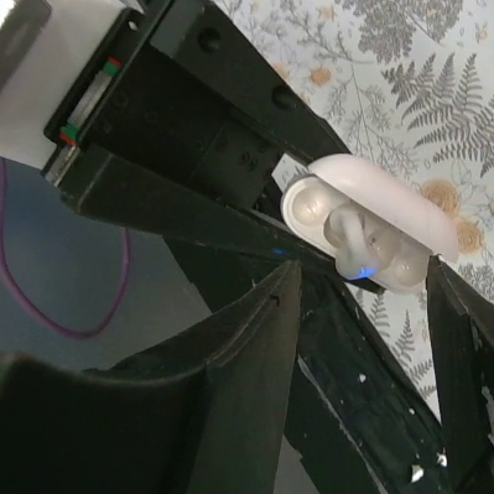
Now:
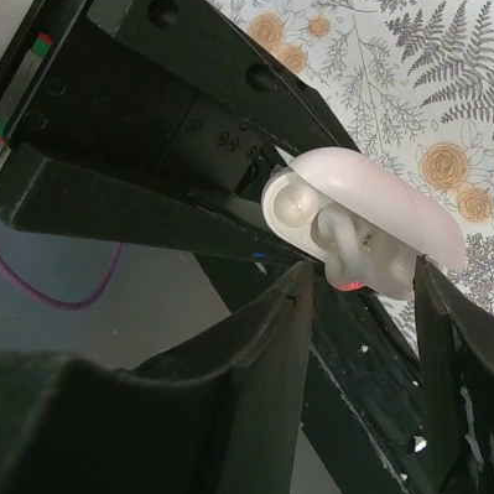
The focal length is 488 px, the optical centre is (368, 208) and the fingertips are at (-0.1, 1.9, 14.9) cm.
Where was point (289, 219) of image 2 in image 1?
[304, 220]
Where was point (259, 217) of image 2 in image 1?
[278, 218]
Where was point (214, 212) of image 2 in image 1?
[240, 212]
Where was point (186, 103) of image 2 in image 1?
[216, 124]
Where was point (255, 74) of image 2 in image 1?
[279, 95]
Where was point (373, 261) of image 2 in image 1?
[377, 259]
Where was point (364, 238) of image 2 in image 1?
[369, 240]
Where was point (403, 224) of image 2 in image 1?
[411, 221]
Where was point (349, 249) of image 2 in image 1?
[357, 245]
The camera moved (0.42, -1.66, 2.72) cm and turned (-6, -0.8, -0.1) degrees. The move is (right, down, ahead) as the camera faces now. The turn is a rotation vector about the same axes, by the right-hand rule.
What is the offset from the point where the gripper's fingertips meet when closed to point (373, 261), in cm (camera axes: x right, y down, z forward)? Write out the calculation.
Match in image 1: (377, 259)
Lens distortion: small
With the camera's turn undone = (377, 259) rotated by (6, 0.8, 0.1) degrees = (384, 208)
Shift in y = 208 - 261 = -53 px
Pixels from centre = 208 - 208 = 0 px
Depth = (focal length × move down - pixels from centre × move ahead) / shift = (488 × (-1.66) - 0 × 2.72) / (-53) = (-810.08 - 0) / (-53) = -810.08 / (-53) = 15.3 cm
Right of the camera = (x - centre x) × depth / focal length = (373 - 368) × 15.3 / 488 = 0.2 cm
Down from the camera = (y - centre y) × depth / focal length = (261 - 208) × 15.3 / 488 = 1.7 cm
Offset = (right, down, depth) - fingertips = (0.2, 1.7, 15.3) - (-0.1, 1.9, 14.9) = (0.3, -0.2, 0.4) cm
Between the fingers? yes
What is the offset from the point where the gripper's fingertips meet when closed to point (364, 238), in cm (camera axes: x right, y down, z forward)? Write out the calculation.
Match in image 1: (369, 240)
Lens distortion: small
With the camera's turn undone = (369, 240) rotated by (6, 0.8, 0.1) degrees = (376, 189)
Shift in y = 189 - 238 = -49 px
Pixels from centre = 189 - 208 = -19 px
Depth = (focal length × move down - pixels from centre × move ahead) / shift = (488 × (-1.66) - (-19) × 2.72) / (-49) = (-810.08 - (-51.68)) / (-49) = -758.4 / (-49) = 15.5 cm
Right of the camera = (x - centre x) × depth / focal length = (364 - 368) × 15.5 / 488 = -0.1 cm
Down from the camera = (y - centre y) × depth / focal length = (238 - 208) × 15.5 / 488 = 1.0 cm
Offset = (right, down, depth) - fingertips = (-0.1, 1.0, 15.5) - (-0.1, 1.9, 14.9) = (0.0, -0.9, 0.6) cm
Between the fingers? maybe
